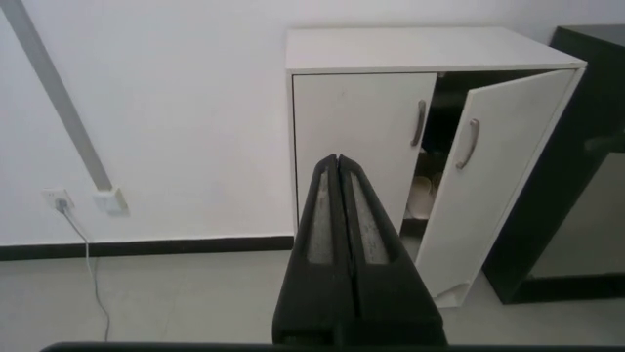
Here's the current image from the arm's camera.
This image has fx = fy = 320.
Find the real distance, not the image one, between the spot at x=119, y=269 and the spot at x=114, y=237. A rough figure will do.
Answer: 10 centimetres
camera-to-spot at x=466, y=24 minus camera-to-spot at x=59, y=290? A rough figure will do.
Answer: -28 centimetres
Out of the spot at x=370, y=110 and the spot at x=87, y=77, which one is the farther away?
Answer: The spot at x=87, y=77
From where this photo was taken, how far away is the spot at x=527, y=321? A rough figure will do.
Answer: 91 centimetres
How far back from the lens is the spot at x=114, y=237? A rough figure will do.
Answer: 101 centimetres
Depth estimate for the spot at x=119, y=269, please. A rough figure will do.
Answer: 101 centimetres
